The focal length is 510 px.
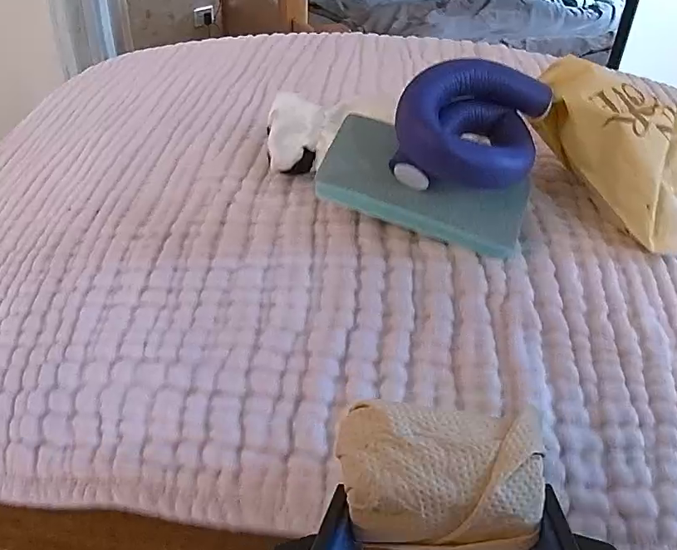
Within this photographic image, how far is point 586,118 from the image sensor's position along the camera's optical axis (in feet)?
0.64

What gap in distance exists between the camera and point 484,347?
0.17 m

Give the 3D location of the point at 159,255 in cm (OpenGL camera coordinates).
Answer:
(-8.2, 1.2, -22.4)

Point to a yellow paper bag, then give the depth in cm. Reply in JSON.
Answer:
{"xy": [630, 167], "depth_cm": 19.2}

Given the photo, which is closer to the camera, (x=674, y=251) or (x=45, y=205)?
(x=674, y=251)

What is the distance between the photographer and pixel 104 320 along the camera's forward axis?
0.20 meters

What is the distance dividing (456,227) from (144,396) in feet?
0.44

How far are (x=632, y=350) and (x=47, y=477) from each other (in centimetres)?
22.2

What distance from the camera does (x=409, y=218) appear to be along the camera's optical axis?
20.8 centimetres

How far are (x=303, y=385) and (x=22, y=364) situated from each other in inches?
4.95

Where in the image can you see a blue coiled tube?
(466, 127)

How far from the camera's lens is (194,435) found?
158 mm

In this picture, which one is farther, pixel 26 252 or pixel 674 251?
pixel 26 252

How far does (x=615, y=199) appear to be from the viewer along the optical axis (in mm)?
203

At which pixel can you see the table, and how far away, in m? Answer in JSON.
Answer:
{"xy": [31, 546], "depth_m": 0.138}

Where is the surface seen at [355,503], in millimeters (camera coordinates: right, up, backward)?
(2, -44, -92)

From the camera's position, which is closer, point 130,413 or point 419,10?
point 130,413

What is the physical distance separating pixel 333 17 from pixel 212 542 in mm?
1907

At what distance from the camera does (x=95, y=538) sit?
0.457ft

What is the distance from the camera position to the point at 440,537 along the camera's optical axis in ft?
0.29
